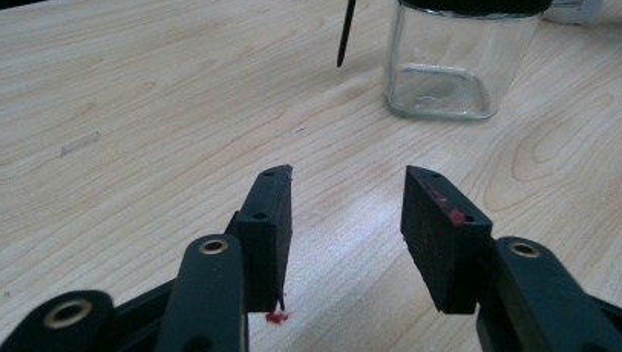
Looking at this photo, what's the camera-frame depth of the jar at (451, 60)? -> 17.9 centimeters
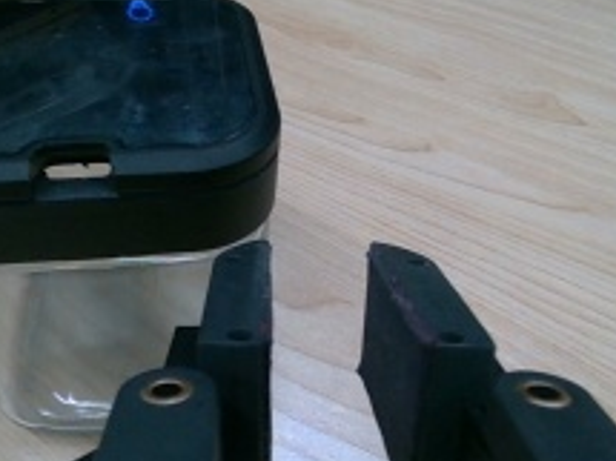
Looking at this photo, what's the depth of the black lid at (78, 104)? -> 11.3 centimeters
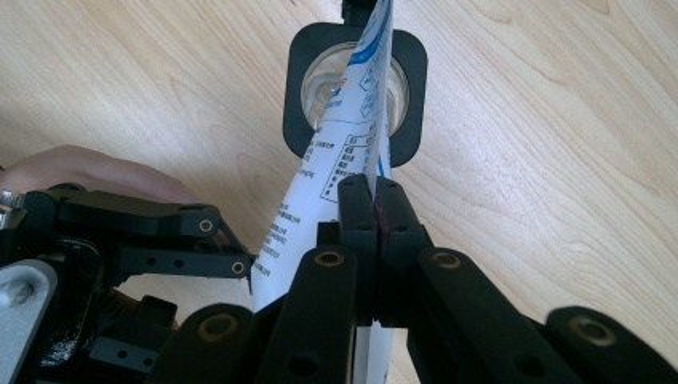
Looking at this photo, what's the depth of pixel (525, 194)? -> 26.9 centimeters
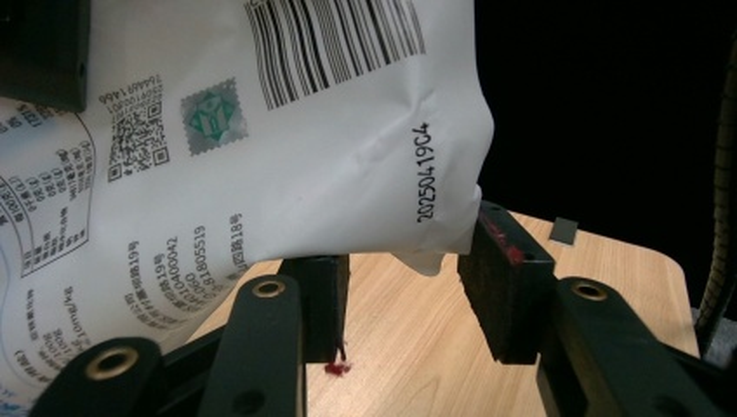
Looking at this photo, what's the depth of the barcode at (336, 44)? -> 6.6 centimeters
